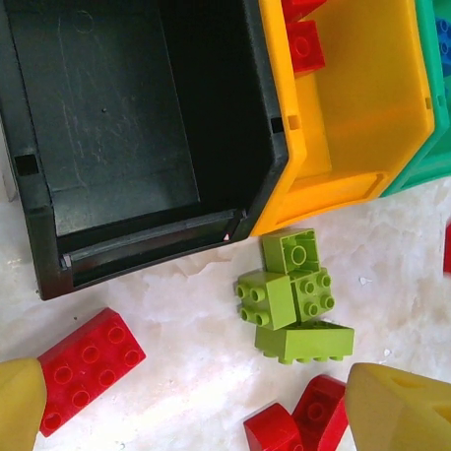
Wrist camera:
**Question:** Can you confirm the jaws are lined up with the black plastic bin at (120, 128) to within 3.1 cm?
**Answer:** No

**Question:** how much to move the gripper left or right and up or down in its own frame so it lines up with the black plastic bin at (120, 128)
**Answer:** 4.4 cm to the left, 3.1 cm up

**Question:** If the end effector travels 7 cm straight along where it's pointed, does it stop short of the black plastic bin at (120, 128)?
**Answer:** Yes

